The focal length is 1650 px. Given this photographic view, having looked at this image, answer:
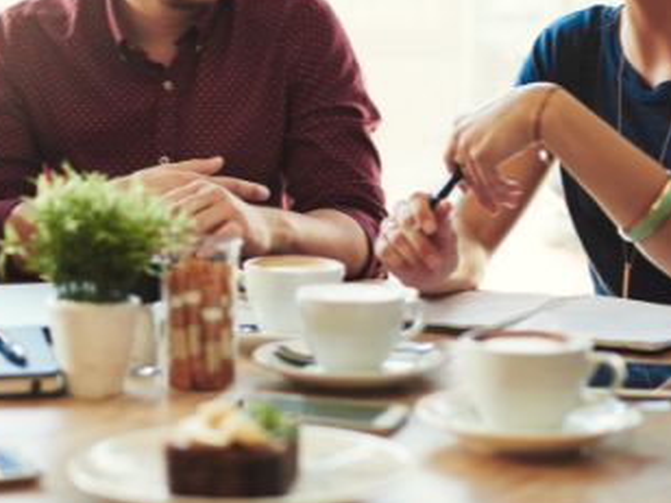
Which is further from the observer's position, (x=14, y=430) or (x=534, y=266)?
(x=534, y=266)

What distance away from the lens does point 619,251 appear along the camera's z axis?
229 cm

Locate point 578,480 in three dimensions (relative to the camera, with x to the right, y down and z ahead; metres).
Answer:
(0.18, 0.17, 1.26)

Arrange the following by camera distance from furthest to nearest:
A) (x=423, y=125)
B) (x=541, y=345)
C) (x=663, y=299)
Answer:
(x=423, y=125), (x=663, y=299), (x=541, y=345)

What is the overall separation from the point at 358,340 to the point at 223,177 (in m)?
0.86

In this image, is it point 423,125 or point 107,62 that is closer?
point 107,62

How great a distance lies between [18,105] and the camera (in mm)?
2416

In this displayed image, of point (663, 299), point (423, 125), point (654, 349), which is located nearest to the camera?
point (654, 349)

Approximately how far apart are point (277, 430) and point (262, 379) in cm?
41

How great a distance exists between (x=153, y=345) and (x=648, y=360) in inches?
19.3

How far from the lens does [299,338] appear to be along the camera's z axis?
1.72m

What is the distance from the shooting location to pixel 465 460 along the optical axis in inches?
51.3

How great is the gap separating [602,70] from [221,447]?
4.47 feet

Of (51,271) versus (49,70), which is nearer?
(51,271)

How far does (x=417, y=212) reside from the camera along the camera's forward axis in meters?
1.93

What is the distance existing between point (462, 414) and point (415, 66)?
1.74 m

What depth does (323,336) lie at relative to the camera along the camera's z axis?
150cm

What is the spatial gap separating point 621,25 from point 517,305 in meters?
0.60

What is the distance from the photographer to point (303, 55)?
247 cm

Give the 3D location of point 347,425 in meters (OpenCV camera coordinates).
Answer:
(0.01, 0.14, 1.37)

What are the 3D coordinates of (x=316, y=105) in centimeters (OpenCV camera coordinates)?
(-3, -22, 244)

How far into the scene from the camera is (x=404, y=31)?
119 inches

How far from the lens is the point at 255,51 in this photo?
2453mm
